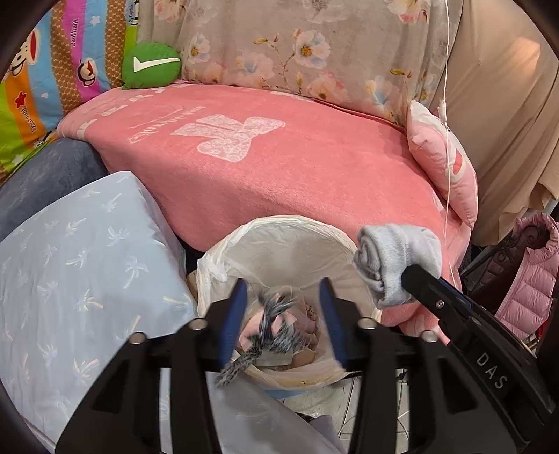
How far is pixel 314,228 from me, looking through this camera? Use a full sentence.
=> Pixel 314,228 sits 34.4 cm from the camera.
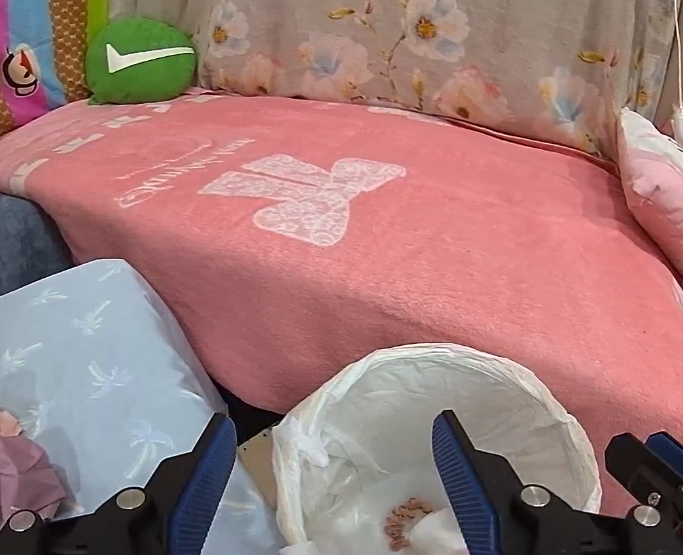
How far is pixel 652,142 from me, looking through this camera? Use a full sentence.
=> Pixel 652,142 sits 52.4 cm from the camera.
